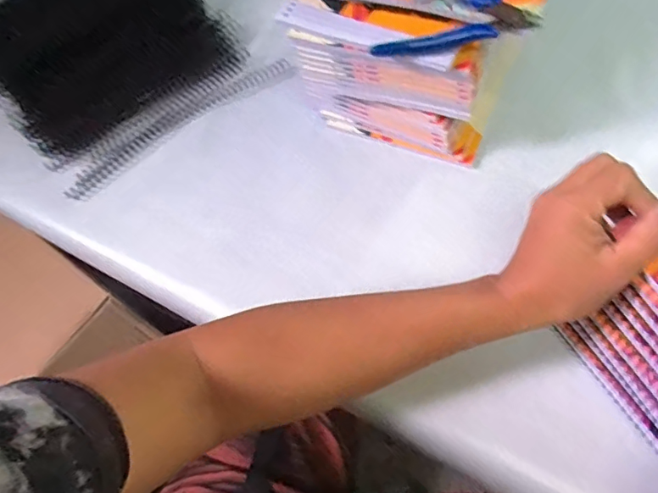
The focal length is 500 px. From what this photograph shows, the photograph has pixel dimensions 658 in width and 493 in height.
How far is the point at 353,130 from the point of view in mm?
483

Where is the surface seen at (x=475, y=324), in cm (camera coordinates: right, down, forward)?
(9.2, 4.9, 30.8)

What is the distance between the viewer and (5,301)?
69.9 cm

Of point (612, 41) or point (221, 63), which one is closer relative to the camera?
point (612, 41)

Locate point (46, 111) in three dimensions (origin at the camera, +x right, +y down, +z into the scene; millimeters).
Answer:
(-277, -134, 527)

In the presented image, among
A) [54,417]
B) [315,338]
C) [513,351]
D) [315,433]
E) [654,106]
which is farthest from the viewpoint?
[315,433]

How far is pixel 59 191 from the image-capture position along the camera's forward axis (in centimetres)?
49.0

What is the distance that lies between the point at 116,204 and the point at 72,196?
38 mm

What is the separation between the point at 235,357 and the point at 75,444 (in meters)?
0.093

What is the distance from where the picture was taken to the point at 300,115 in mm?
499

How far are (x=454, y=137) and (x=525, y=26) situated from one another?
113mm

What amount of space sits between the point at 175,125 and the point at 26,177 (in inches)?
5.63

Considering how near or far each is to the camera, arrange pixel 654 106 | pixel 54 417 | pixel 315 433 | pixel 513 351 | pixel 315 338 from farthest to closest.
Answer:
pixel 315 433 > pixel 654 106 > pixel 513 351 > pixel 315 338 > pixel 54 417

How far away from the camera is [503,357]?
36.9cm

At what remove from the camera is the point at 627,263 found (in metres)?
0.276

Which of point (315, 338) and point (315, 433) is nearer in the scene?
point (315, 338)

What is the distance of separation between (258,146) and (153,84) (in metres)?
0.148

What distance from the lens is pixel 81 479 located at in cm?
22.8

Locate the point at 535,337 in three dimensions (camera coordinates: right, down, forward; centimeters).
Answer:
(15.9, 7.0, 37.1)

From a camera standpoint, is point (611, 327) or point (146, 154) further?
point (146, 154)

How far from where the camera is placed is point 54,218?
486mm

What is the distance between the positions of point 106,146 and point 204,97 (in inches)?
4.13

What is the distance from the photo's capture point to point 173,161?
1.644 feet
